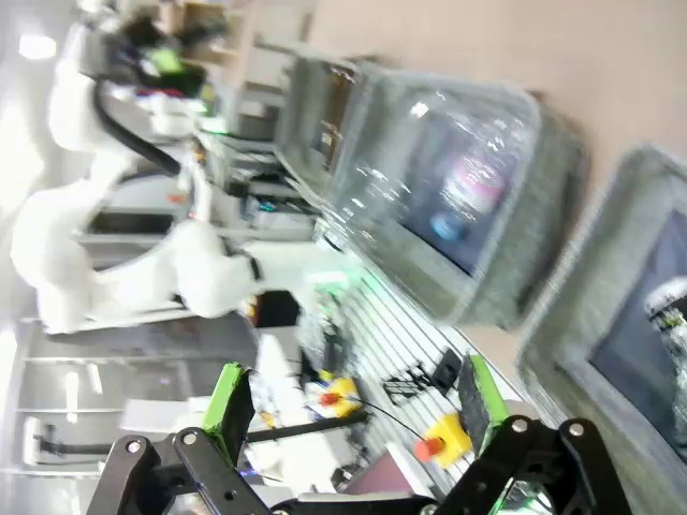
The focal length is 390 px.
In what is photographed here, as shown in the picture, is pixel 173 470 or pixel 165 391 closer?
pixel 173 470

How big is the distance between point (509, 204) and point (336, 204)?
0.30m

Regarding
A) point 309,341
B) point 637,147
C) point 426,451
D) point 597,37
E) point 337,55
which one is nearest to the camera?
point 637,147

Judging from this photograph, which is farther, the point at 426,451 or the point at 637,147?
the point at 426,451

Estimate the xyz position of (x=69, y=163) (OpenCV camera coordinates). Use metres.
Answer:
(-3.496, -1.284, 3.961)

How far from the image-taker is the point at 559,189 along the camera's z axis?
0.30 metres

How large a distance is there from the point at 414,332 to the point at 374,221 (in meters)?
0.28

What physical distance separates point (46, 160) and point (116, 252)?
1.63 metres

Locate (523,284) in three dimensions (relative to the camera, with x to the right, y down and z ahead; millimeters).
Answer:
(166, 19, 334)

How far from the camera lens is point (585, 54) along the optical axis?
0.30m

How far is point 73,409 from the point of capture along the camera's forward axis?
8.623 feet

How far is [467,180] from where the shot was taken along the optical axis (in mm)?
392

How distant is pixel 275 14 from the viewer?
2.23 meters

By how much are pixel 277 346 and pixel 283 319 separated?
1.08m

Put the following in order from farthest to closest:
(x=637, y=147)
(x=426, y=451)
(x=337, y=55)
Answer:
(x=337, y=55)
(x=426, y=451)
(x=637, y=147)

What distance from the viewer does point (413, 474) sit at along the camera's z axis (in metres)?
0.65

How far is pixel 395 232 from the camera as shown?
552 mm

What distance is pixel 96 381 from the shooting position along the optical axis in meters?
2.89

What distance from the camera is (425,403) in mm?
700

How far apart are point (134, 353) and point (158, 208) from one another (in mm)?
2684

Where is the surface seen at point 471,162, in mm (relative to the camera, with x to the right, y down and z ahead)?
(137, -109, 392)

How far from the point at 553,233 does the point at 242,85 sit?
212.7 cm

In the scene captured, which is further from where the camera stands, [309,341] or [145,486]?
[309,341]
